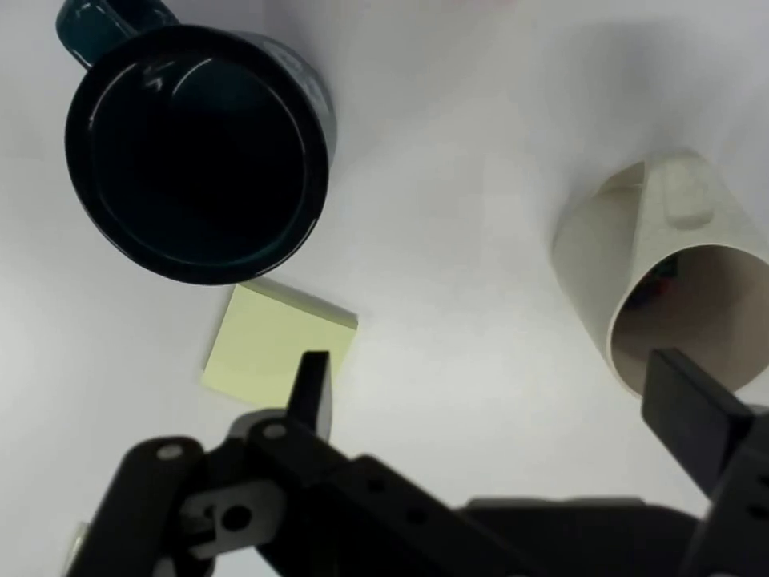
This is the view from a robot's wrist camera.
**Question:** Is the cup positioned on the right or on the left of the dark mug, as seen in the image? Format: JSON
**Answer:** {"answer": "right"}

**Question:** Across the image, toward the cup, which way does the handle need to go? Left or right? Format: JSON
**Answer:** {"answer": "right"}

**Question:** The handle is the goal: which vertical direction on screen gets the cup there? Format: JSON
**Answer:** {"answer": "up"}

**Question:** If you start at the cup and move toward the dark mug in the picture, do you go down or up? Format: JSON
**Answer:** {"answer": "up"}

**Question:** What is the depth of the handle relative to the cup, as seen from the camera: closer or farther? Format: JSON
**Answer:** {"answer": "closer"}

